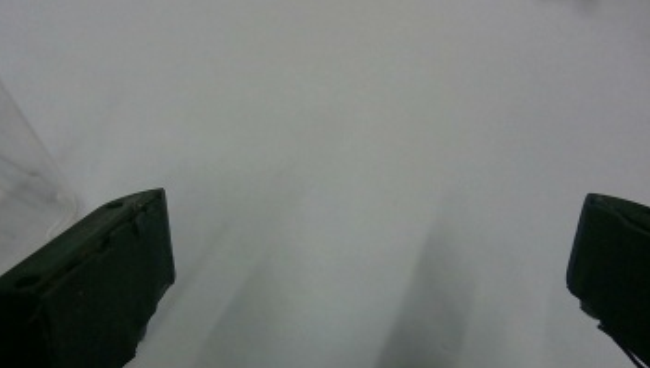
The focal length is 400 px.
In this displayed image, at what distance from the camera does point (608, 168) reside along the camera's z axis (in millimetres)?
179

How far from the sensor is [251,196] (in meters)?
0.142

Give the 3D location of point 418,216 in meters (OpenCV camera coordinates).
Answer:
(0.035, 0.012, 0.148)

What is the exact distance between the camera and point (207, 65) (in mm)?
174

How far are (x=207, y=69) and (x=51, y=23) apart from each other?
2.73 inches

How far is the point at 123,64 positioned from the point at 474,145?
151 millimetres

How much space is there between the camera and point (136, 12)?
18.6cm

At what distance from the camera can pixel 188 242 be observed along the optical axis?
0.129m

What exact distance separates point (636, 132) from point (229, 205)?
0.200 m

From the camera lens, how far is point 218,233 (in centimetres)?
13.2

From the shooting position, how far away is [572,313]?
0.448 ft

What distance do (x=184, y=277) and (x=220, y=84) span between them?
0.276ft

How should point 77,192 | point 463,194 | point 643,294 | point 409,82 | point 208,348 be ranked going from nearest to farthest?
point 643,294, point 208,348, point 77,192, point 463,194, point 409,82

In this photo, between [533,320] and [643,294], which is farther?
[533,320]

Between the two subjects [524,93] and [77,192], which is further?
[524,93]

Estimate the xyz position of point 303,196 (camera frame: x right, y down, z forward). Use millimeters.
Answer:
(-8, 4, 145)

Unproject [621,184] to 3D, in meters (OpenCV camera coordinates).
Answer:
(0.132, 0.000, 0.175)

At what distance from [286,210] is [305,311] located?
0.035 metres

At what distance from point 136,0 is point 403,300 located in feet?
0.585

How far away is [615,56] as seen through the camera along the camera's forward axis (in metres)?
0.232

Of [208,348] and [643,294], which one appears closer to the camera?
[643,294]

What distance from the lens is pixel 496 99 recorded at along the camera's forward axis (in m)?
0.192

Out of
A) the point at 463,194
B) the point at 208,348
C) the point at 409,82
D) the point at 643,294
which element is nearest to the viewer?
the point at 643,294
